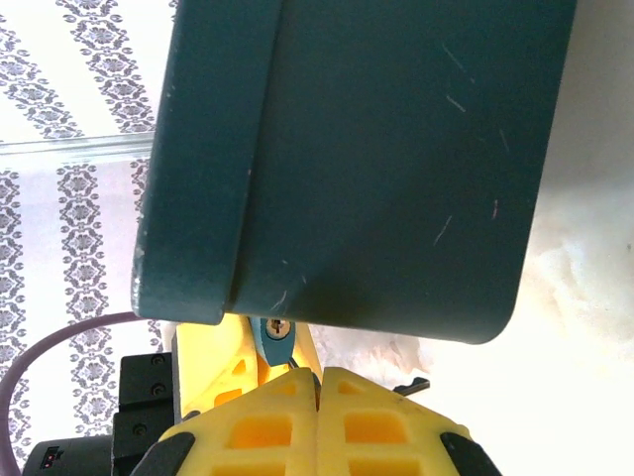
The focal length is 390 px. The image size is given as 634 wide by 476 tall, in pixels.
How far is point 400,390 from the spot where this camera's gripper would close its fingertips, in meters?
0.15

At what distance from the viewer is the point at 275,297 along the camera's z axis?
7.2cm

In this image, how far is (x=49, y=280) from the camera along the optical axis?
705mm

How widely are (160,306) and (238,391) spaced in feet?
0.26

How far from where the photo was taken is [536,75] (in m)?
0.07

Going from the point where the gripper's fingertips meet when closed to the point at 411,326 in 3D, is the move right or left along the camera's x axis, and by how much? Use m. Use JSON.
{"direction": "right", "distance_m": 0.019}

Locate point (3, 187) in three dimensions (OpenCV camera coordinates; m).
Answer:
(-0.590, -0.102, 0.724)

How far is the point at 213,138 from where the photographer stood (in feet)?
0.20

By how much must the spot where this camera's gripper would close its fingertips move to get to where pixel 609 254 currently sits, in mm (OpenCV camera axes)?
(73, -32, 4)

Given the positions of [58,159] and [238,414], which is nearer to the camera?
[238,414]

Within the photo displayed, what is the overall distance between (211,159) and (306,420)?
0.154ft

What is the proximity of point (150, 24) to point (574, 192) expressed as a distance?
0.60m

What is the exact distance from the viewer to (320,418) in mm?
68

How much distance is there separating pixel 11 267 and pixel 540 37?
865mm

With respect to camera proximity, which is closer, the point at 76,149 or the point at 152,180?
the point at 152,180

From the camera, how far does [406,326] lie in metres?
0.08

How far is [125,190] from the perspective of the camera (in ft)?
2.54

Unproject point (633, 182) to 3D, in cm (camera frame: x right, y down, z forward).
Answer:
(7.3, -1.4, 9.0)

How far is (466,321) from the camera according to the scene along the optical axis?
0.276ft

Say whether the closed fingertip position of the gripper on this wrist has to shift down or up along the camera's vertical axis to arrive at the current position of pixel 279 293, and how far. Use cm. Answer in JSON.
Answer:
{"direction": "up", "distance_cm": 2.6}

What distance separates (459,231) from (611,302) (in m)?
0.05

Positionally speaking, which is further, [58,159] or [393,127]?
[58,159]

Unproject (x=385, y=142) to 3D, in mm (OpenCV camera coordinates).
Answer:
(13, -19, 72)

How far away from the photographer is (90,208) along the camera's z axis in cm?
75.2
